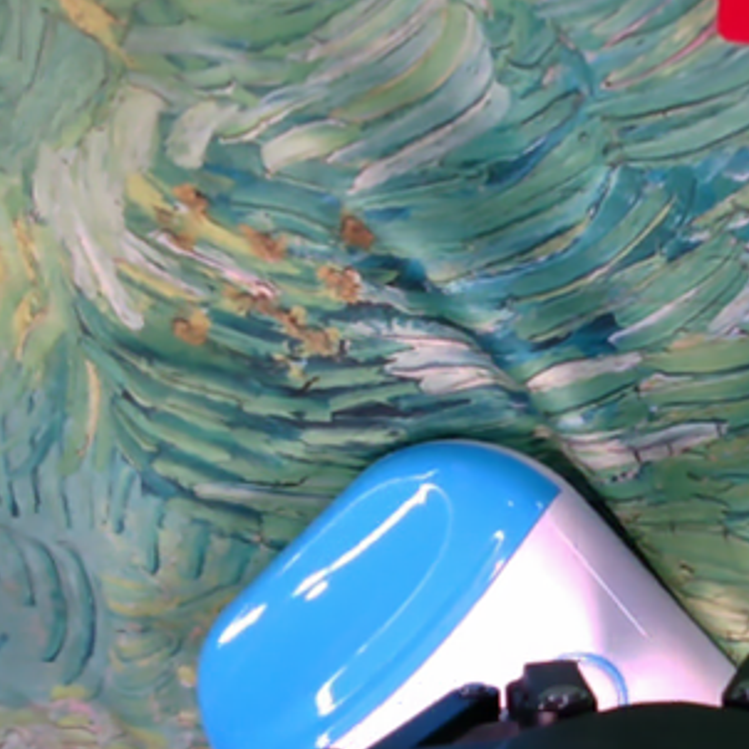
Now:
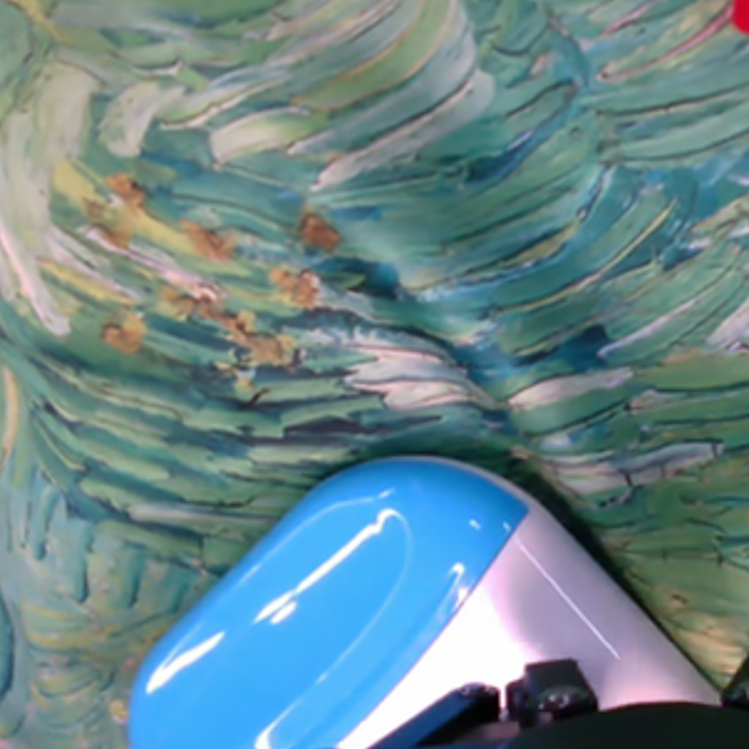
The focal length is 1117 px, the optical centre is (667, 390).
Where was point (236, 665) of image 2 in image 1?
[288, 629]
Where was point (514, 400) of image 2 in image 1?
[532, 382]
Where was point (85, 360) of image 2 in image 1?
[157, 352]
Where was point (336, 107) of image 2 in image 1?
[368, 119]
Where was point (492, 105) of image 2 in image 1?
[508, 114]
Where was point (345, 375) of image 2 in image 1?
[385, 363]
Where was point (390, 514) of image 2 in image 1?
[431, 491]
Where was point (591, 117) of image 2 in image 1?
[597, 123]
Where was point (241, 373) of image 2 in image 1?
[294, 363]
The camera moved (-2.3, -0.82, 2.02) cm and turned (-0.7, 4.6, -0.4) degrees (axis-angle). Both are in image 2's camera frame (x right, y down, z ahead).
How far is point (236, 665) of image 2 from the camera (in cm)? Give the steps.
In image 1: (288, 629)
Lens distortion: small
Corrected for the turn = (288, 629) rotated by (0.7, -4.6, 0.4) degrees = (184, 619)
Disparity in x = 184 − 236 = -52 px
Pixels from centre = 184 − 667 = -483 px
Depth = (focal length × move right − pixels from centre × move ahead) / disparity = (1117 × (-2.3) − (-483) × 2.02) / (-52) = (-2569.1 − (-975.66)) / (-52) = -1593.44 / (-52) = 30.6 cm
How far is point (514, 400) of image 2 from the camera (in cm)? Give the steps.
In image 1: (532, 382)
Lens distortion: small
Corrected for the turn = (532, 382) rotated by (0.7, -4.6, 0.4) degrees = (440, 367)
Disparity in x = 440 − 514 = -74 px
Pixels from centre = 440 − 667 = -227 px
Depth = (focal length × move right − pixels from centre × move ahead) / disparity = (1117 × (-2.3) − (-227) × 2.02) / (-74) = (-2569.1 − (-458.54)) / (-74) = -2110.56 / (-74) = 28.5 cm
